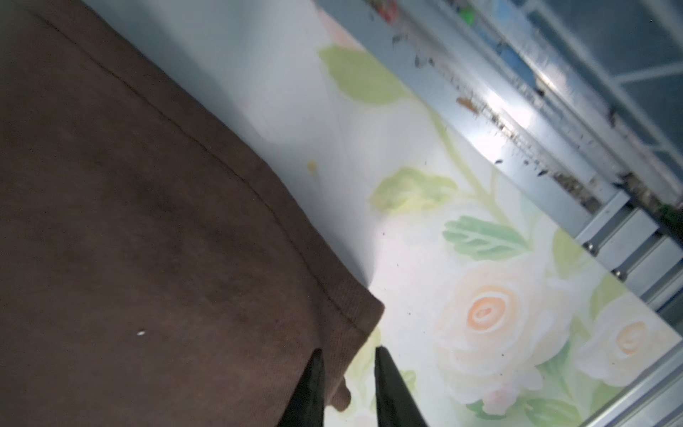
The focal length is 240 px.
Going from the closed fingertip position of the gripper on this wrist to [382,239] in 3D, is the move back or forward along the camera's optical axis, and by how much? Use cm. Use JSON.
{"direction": "forward", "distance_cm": 3.3}

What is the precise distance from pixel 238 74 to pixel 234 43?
1.1cm

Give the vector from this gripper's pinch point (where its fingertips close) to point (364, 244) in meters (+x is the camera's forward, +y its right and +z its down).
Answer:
(0.033, 0.011, -0.038)

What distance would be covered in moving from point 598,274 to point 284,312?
0.177 metres

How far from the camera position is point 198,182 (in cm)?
10.5

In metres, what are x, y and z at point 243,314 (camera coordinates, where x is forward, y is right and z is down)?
(0.118, -0.050, 0.044)

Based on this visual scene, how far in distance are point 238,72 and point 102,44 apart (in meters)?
0.049

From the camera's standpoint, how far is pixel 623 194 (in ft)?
0.469

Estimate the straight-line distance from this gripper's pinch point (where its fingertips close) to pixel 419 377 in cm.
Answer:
8.7

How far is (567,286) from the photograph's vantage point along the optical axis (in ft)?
0.453

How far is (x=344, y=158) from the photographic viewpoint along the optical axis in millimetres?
116

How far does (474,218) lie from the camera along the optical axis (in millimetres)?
125

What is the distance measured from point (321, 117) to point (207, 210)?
0.065 metres

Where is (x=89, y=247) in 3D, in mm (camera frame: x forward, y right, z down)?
(102, -109, 11)

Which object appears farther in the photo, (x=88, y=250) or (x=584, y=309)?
(x=584, y=309)

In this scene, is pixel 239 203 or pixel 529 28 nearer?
pixel 239 203

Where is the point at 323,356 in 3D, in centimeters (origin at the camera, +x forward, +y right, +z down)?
(11.5, -1.0, 6.1)

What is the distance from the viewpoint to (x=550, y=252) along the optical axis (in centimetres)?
13.2

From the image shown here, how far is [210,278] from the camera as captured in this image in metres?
0.113

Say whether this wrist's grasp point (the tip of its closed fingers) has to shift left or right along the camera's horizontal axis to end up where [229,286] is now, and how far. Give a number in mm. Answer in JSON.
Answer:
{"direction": "left", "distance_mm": 54}

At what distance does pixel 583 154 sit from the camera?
137mm

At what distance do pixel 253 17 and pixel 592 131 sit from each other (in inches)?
8.41

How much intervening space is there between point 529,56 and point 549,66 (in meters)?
0.014

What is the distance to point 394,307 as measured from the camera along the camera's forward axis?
13.8 cm
